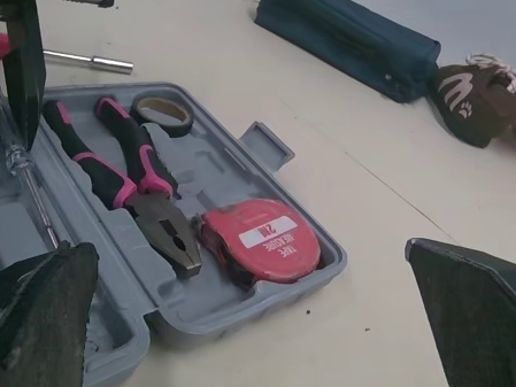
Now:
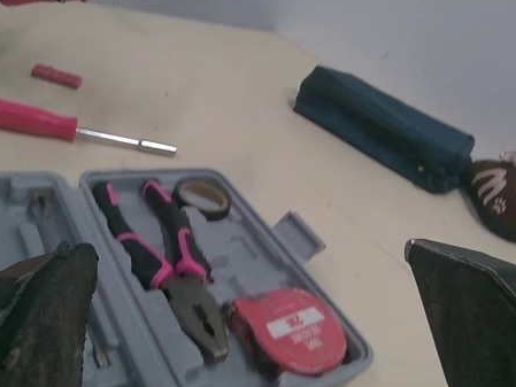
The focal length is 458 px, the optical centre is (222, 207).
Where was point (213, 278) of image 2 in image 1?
[180, 193]
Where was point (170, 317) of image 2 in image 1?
[138, 235]
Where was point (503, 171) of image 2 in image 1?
[470, 75]
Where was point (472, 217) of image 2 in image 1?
[439, 124]
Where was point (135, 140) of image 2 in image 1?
[86, 58]
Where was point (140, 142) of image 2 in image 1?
[92, 60]
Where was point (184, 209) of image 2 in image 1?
[144, 126]
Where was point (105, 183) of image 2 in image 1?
[54, 101]
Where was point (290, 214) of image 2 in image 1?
[256, 124]
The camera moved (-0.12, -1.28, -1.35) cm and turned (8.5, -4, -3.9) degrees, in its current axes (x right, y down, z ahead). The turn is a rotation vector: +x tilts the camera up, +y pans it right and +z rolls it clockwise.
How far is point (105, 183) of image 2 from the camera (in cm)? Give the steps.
Same point in image 1: (54, 101)
Lens distortion: small
With the camera's turn undone = (54, 101) rotated by (-8.5, 4, 3.9) degrees = (98, 163)
Disparity in y = 163 - 183 = -20 px
Pixels from centre = 163 - 207 = -44 px
Depth = (focal length * move down - pixels from centre * move ahead) / disparity = (458 * (-1.28) - (-44) * (-1.35)) / (-20) = (-586.24 - 59.4) / (-20) = -645.64 / (-20) = 32.3 cm
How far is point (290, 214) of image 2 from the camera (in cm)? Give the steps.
Same point in image 1: (256, 124)
Lens distortion: small
With the camera's turn undone = (256, 124) rotated by (-8.5, 4, 3.9) degrees = (291, 196)
Disparity in y = 196 - 214 = -18 px
Pixels from centre = 196 - 207 = -11 px
Depth = (focal length * move down - pixels from centre * move ahead) / disparity = (458 * (-1.28) - (-11) * (-1.35)) / (-18) = (-586.24 - 14.85) / (-18) = -601.09 / (-18) = 33.4 cm
